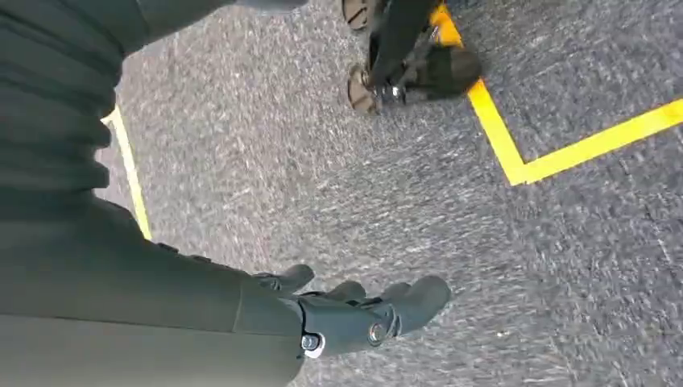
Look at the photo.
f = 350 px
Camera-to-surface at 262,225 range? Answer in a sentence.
Seen from the camera, the surface at 262,225 lies at a depth of 60.4 centimetres.
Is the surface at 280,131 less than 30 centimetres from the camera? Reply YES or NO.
NO.
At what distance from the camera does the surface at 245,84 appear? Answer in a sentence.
Relative to the camera, the surface at 245,84 sits at a depth of 62.3 centimetres.
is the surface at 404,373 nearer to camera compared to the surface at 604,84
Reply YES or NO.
NO.
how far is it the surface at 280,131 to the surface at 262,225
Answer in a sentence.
The 3D distance between the surface at 280,131 and the surface at 262,225 comes to 16.3 centimetres.
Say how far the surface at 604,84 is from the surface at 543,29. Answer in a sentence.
Going straight from the surface at 604,84 to the surface at 543,29 covers 9.2 centimetres.
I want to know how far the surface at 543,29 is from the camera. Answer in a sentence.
The photo places the surface at 543,29 at a depth of 40.0 centimetres.
